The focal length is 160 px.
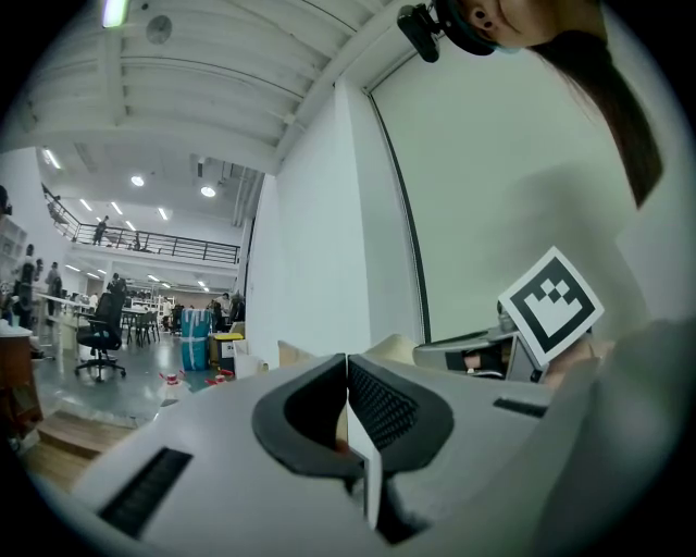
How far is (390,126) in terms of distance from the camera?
2.167 ft

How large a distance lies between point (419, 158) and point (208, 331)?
312.4 centimetres

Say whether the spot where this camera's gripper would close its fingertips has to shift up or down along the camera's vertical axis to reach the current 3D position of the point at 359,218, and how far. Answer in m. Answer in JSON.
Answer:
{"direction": "up", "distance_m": 0.203}

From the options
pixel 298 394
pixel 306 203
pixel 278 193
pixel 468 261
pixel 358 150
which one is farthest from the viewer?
pixel 278 193

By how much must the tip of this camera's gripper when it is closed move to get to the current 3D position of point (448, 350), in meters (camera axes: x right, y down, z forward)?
(0.097, 0.024, 0.033)

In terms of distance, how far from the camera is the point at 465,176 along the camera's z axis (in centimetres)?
40.3

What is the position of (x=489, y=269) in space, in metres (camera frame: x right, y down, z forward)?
(0.376, -0.017, 0.347)

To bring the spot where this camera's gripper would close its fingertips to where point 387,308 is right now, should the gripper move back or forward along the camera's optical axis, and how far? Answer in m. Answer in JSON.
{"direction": "forward", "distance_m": 0.285}

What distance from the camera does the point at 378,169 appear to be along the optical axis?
543 mm

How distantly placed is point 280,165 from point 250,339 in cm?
208.4

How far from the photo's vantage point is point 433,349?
16.1 centimetres

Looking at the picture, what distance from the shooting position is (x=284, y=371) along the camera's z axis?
7.9 centimetres

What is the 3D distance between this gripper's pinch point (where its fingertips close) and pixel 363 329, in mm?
253

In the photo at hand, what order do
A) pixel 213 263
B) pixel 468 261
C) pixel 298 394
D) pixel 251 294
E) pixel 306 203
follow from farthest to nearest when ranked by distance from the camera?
pixel 213 263, pixel 251 294, pixel 306 203, pixel 468 261, pixel 298 394

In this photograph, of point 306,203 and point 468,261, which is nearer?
point 468,261

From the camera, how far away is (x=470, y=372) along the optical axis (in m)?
0.12

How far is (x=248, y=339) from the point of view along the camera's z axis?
1.87 metres

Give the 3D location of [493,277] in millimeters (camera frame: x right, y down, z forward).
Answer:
(379, 6, 339)

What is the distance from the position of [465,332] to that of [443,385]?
16.97 inches

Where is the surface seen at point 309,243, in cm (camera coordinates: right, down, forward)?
(-16.1, -14.2, 69.8)

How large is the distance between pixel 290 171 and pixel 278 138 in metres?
0.71

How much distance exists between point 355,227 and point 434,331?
380 millimetres

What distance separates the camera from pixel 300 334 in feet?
2.12

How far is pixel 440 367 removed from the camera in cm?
14.9

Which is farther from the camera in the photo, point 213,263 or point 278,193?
point 213,263

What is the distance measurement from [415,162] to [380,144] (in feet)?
0.70

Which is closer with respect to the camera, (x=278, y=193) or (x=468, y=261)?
(x=468, y=261)
